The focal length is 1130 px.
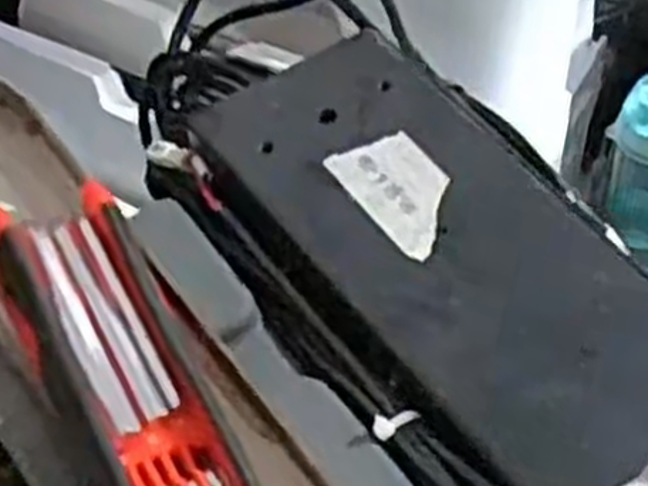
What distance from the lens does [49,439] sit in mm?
322

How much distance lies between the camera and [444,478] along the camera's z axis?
0.314 metres

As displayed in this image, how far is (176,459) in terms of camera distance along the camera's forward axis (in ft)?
0.992

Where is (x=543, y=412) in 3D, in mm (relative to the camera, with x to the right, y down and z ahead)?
(64, 50, 323)

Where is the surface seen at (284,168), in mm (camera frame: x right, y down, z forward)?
(-12, -25, 384)

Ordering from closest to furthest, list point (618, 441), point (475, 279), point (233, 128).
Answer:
point (618, 441) → point (475, 279) → point (233, 128)

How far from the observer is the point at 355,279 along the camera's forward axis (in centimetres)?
35.6

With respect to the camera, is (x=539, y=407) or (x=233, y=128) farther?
(x=233, y=128)

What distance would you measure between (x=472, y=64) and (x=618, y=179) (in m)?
0.210

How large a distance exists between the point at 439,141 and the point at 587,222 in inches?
2.33

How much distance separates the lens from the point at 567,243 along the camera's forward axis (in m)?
0.359

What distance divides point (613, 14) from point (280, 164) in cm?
78.0

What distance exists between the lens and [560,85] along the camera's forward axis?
900 mm

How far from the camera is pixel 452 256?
1.166 feet

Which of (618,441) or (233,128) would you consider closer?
(618,441)

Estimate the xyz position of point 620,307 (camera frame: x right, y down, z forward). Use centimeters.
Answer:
(9.3, 2.0, 34.4)

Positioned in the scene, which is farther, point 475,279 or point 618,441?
point 475,279

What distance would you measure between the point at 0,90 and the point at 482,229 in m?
0.172

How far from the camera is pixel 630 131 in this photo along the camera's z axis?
879 millimetres

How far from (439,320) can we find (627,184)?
0.716 meters

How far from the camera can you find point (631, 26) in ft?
3.583

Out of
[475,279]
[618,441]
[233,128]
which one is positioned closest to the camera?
[618,441]

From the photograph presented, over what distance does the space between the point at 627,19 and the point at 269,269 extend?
0.822m
